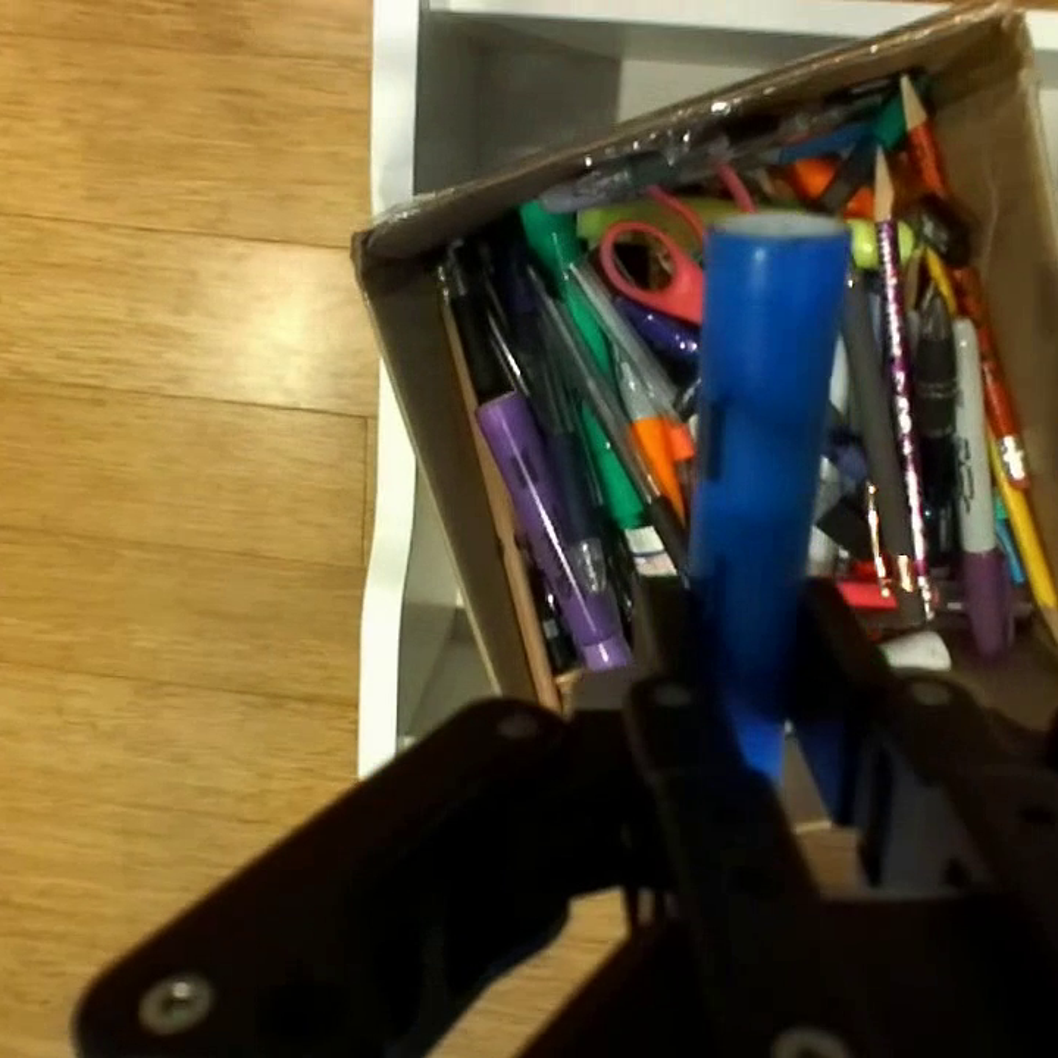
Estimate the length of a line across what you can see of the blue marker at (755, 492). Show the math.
True size ~ 1.6 cm
Endpoints: (699, 485), (814, 500)
Size in pixels = sqrt((814 - 699)**2 + (500 - 485)**2) = 116 px
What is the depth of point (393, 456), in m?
0.430
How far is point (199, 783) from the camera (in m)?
1.073
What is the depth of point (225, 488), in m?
0.977
